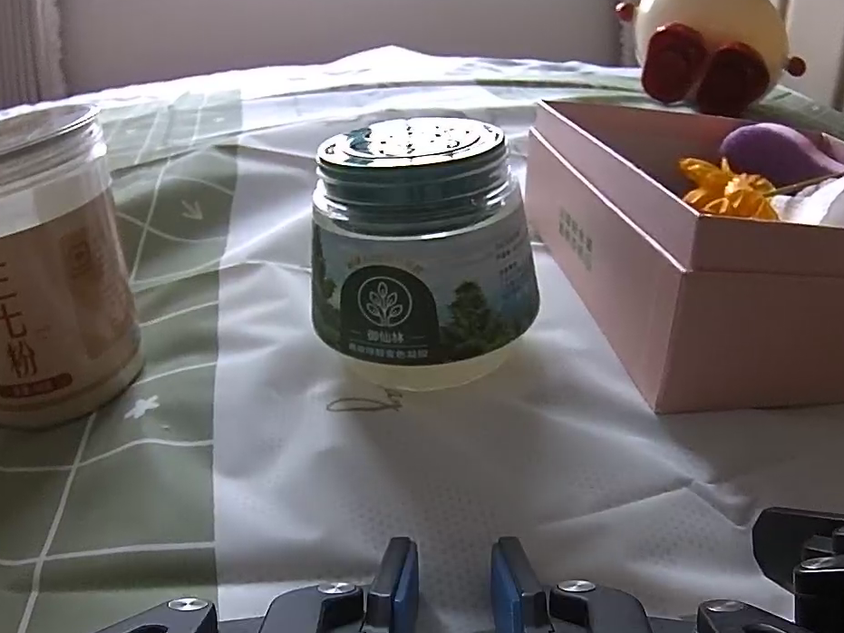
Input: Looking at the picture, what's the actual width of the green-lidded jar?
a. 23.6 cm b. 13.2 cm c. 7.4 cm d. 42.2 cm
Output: c
